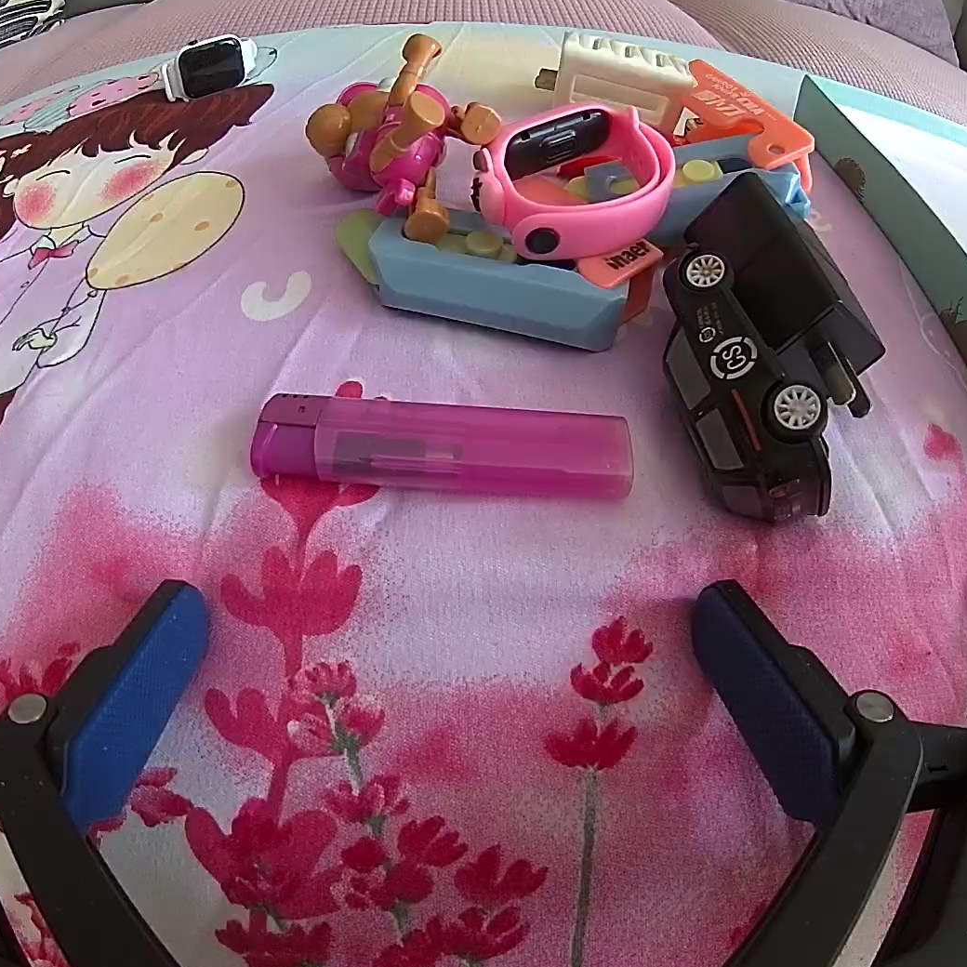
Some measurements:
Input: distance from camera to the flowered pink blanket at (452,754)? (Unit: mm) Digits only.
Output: 86
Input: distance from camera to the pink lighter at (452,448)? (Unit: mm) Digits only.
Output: 115
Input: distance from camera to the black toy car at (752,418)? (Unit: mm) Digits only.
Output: 102
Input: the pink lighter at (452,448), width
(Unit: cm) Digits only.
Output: 1.8
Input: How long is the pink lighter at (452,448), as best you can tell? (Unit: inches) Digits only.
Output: 3.1
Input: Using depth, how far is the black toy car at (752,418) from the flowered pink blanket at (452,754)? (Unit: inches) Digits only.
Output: 3.3
